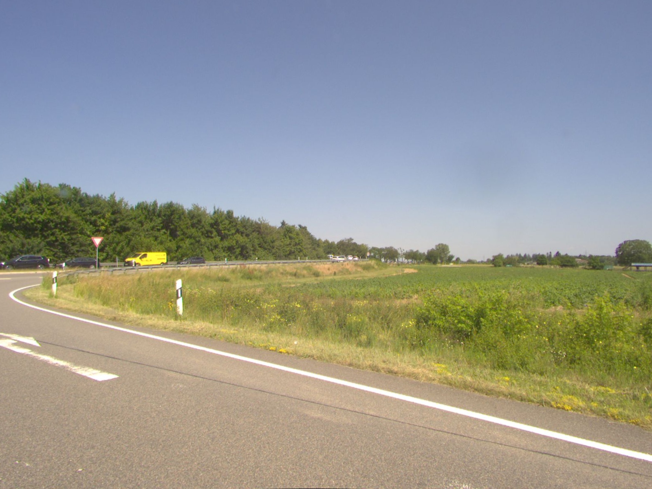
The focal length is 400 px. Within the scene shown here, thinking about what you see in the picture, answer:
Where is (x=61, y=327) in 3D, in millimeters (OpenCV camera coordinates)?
(-5847, 1753, 8587)

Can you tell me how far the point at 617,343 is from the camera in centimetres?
695

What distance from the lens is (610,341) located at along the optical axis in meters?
7.26

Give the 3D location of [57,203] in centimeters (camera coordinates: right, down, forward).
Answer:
(-3339, -488, 4864)

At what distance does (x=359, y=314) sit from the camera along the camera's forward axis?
10675 millimetres

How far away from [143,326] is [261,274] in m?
42.6

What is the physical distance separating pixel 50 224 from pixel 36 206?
7.81ft

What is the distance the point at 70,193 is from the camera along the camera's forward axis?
5112 centimetres

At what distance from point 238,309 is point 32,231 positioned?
4549 cm

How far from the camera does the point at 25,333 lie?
7667 millimetres

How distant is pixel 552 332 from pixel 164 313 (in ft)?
33.8

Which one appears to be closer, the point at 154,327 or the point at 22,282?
the point at 154,327

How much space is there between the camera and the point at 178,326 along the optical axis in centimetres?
875

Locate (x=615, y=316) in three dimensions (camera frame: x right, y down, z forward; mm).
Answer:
(5497, 1329, 7795)

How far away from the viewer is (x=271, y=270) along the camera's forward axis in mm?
56911

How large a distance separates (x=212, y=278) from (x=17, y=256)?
22854 mm

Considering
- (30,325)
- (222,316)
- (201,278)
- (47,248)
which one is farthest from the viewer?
(47,248)

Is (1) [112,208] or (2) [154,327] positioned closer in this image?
(2) [154,327]

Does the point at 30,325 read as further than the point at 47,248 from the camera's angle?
No

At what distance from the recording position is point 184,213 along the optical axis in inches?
2662

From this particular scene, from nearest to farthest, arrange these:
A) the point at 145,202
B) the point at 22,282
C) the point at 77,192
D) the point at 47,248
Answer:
the point at 22,282 → the point at 47,248 → the point at 77,192 → the point at 145,202

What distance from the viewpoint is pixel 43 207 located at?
46847mm

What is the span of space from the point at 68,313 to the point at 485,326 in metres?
10.9
